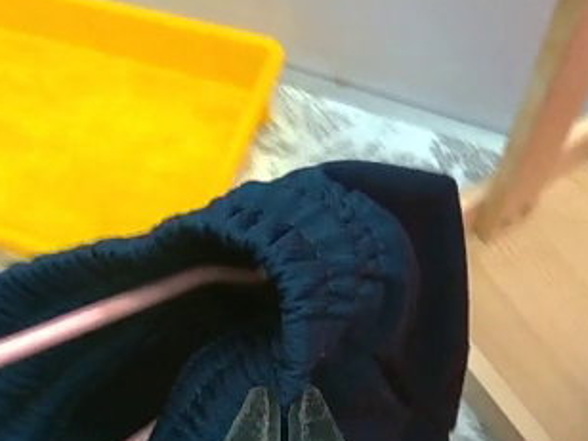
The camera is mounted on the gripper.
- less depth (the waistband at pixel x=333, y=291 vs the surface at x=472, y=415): the waistband at pixel x=333, y=291
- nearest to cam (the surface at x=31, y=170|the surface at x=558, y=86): the surface at x=558, y=86
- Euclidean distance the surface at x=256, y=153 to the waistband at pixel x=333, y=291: 20.4 inches
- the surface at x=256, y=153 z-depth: 26.6 inches
